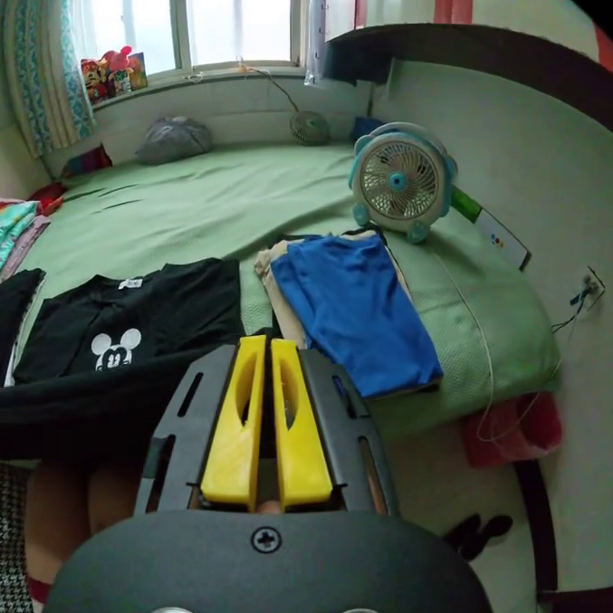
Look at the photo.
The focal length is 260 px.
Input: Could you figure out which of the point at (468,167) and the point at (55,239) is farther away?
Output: point at (468,167)
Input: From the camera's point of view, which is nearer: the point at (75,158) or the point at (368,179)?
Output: point at (368,179)
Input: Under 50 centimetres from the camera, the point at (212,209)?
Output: no
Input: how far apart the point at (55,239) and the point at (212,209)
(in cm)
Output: 73.0
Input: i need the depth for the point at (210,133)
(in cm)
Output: 142.2
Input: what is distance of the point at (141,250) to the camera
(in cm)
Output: 65.4
